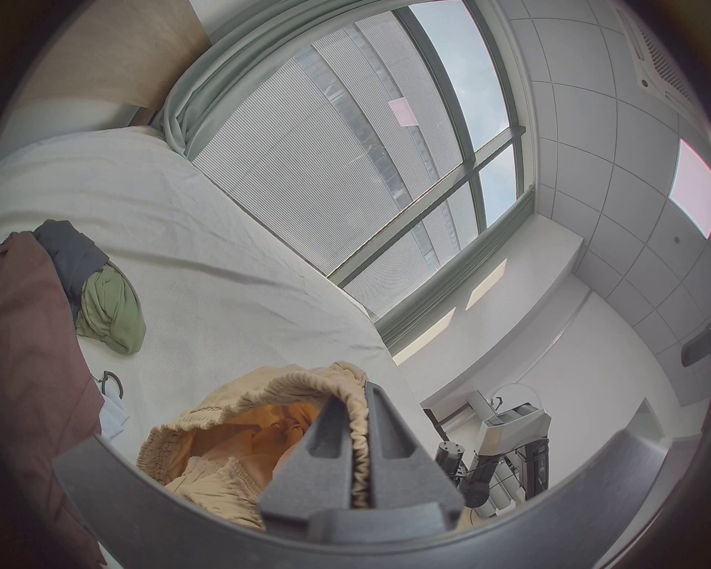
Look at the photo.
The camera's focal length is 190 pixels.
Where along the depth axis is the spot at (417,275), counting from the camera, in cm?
192 centimeters
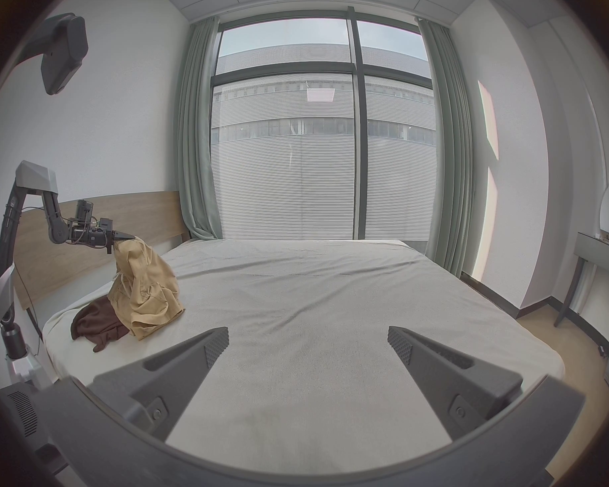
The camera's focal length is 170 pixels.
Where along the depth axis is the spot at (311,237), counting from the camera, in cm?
164 centimeters
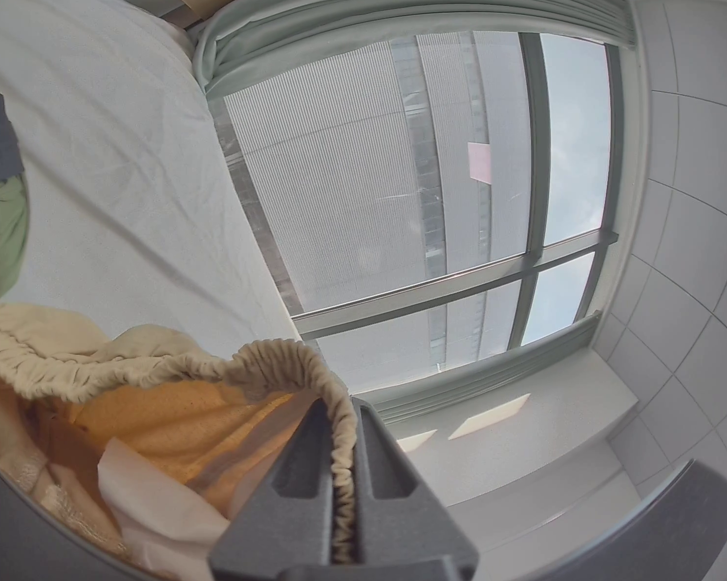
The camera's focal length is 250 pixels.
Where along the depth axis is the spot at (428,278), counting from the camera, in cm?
160 centimeters
